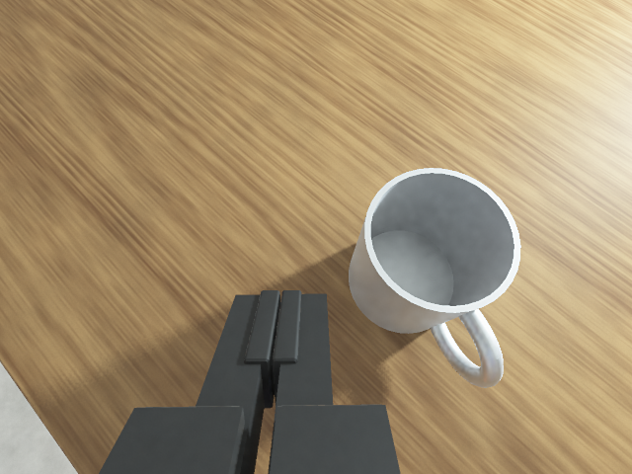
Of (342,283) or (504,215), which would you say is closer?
(504,215)

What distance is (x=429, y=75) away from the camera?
31.7 centimetres

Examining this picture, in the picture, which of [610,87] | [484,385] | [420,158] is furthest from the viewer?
[610,87]

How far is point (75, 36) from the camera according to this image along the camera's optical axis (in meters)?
0.330

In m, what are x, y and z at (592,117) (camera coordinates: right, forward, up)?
(0.236, 0.302, 0.102)

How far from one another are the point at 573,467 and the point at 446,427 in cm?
7.5

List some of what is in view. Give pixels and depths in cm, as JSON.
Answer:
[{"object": "mug", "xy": [436, 263], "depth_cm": 24.8}]

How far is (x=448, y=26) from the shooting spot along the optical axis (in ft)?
1.116

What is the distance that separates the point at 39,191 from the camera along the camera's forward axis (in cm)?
27.0

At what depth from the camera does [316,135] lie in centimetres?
29.2

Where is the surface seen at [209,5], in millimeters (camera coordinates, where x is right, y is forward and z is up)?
(-104, 347, 227)

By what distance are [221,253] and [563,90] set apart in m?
0.324

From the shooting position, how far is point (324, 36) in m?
0.334

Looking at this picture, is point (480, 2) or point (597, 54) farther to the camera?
point (480, 2)

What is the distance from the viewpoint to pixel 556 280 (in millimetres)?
249

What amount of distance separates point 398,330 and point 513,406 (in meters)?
0.084

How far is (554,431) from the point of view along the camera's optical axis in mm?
214

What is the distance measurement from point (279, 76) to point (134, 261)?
197mm
